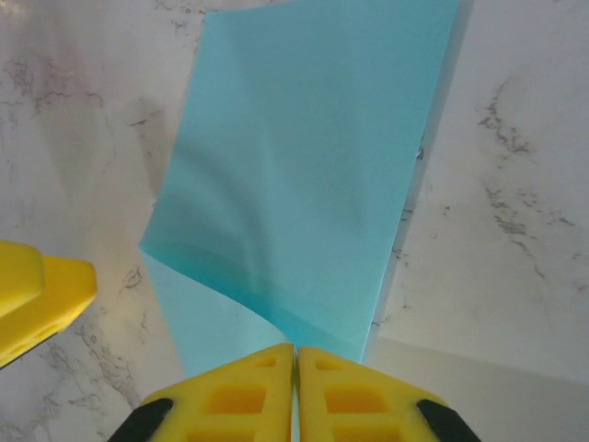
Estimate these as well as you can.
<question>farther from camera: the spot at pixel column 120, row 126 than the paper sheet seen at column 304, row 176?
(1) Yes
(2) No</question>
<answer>(1) Yes</answer>
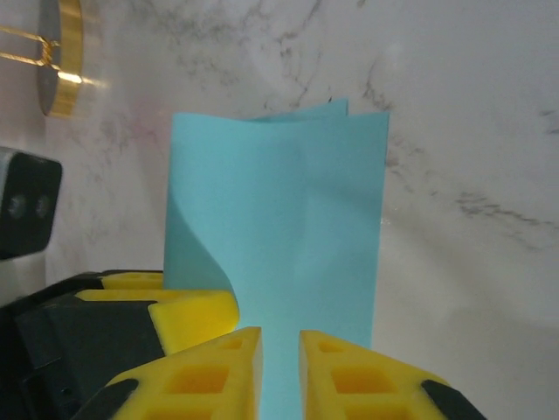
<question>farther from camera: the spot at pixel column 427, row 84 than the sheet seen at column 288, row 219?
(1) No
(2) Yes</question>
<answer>(1) No</answer>
